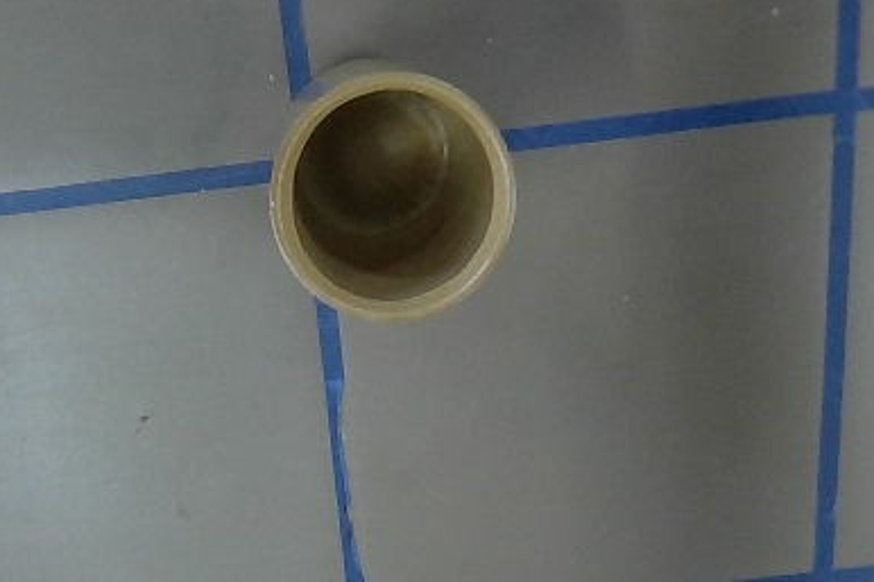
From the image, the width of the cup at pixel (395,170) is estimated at 8.0 centimeters.
